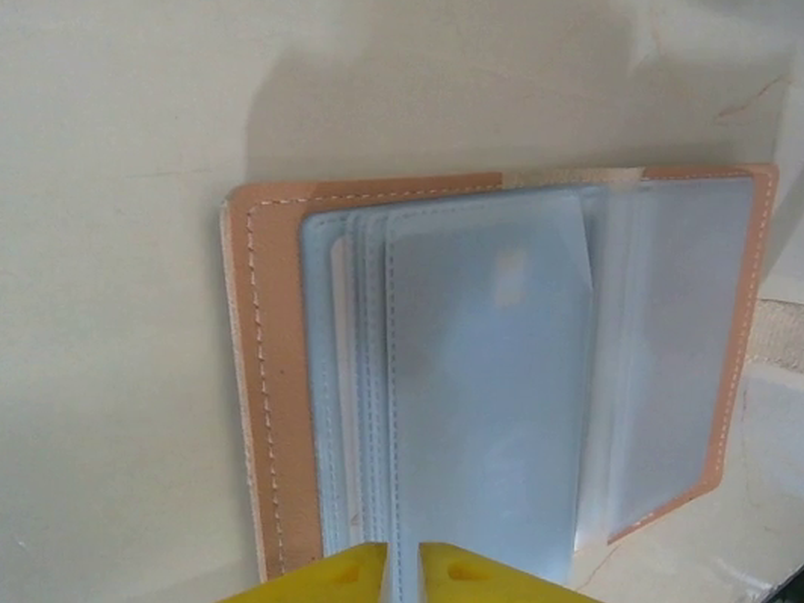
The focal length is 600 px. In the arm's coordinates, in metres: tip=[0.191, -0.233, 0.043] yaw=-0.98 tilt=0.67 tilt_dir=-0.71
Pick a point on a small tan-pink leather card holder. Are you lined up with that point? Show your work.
Small tan-pink leather card holder: pixel (266, 443)
Where the gripper would land, going straight down: (340, 520)
Error right in the picture ≈ -0.011 m
Error up in the picture ≈ 0.017 m
Picture right, in the arm's axes = (cos(yaw), sin(yaw)) = (cos(-0.98), sin(-0.98)) = (0.557, -0.830)
Picture up, in the arm's axes = (-sin(yaw), cos(yaw)) = (0.830, 0.557)
Move = error right × picture right + error up × picture up = -0.011 × (0.557, -0.830) + 0.017 × (0.830, 0.557) = (0.008, 0.019) m
New position = tip + move = (0.191, -0.233) + (0.008, 0.019) = (0.199, -0.214) m
Distance to move = √(0.008² + 0.019²) = 0.021 m
Lined up (within 0.02 m)? 0.021 ≥ 0.02, so no
